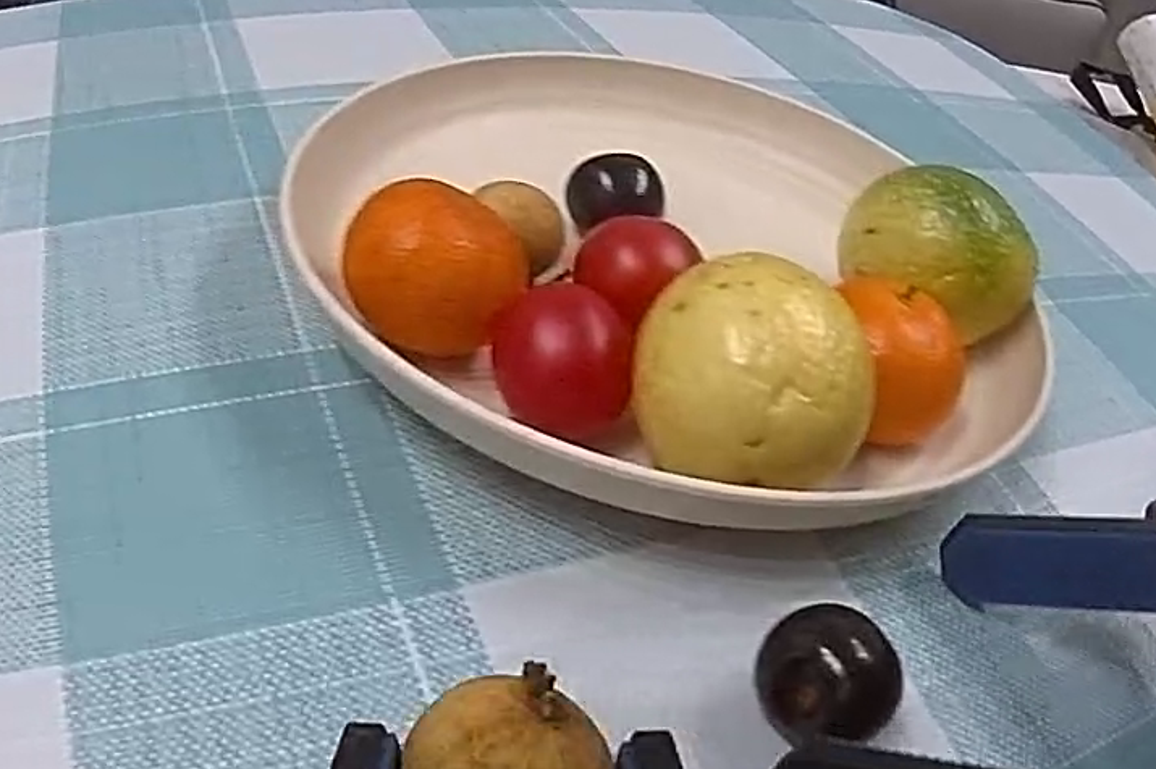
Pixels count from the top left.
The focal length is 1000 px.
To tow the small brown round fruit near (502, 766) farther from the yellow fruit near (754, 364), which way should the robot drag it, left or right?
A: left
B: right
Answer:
A
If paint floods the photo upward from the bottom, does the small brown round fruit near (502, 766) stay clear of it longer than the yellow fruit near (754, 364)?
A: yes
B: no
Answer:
B
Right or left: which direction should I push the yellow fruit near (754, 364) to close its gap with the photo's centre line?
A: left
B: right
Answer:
A
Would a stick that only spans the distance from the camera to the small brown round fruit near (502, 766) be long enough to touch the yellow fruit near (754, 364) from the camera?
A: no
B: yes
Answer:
A
